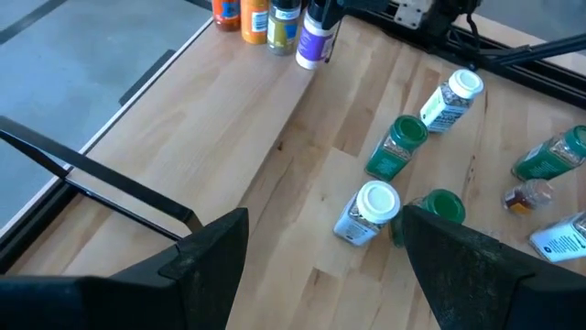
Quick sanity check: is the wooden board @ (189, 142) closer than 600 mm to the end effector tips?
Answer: yes
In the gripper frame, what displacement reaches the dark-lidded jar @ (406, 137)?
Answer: 125 mm to the right, then 33 mm down, then 256 mm forward
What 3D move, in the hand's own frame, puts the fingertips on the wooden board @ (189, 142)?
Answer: 148 mm to the left, then 46 mm down, then 278 mm forward
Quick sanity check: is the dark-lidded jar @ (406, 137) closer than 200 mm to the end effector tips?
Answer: no
